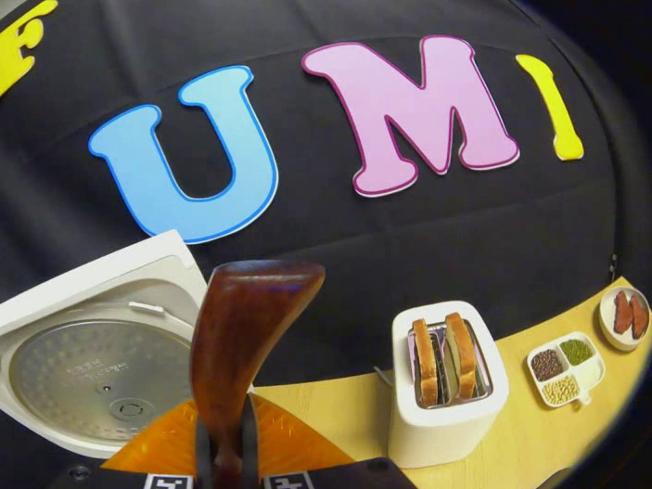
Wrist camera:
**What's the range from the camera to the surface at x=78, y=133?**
39.3 centimeters.

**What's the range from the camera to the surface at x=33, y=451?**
28.5 centimeters.

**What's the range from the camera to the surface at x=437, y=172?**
48.7 centimeters.

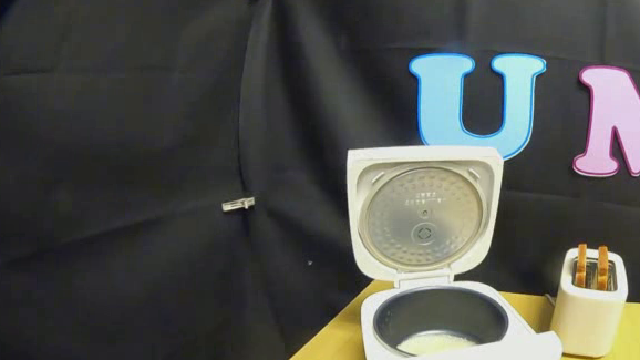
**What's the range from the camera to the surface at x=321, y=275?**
107.1 centimeters.

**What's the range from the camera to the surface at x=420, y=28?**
80.7 centimeters.

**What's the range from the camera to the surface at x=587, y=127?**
62.6 centimeters.

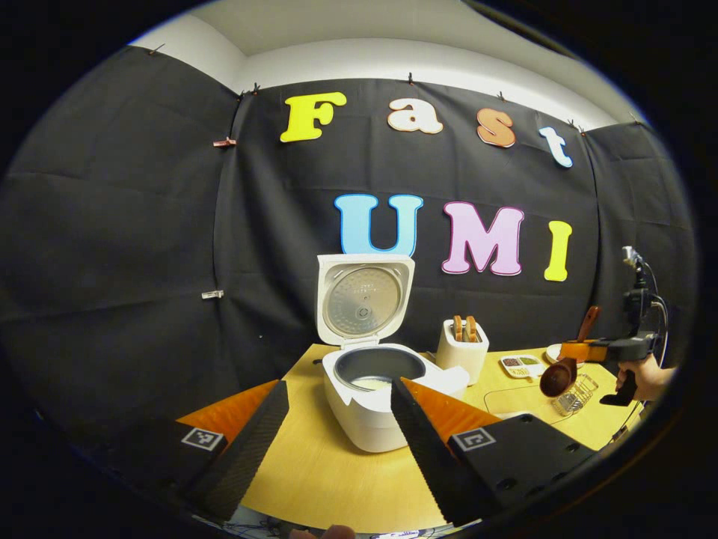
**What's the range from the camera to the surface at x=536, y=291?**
83.5 centimeters.

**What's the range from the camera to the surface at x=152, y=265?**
56.4 centimeters.

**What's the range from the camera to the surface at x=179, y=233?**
67.3 centimeters.

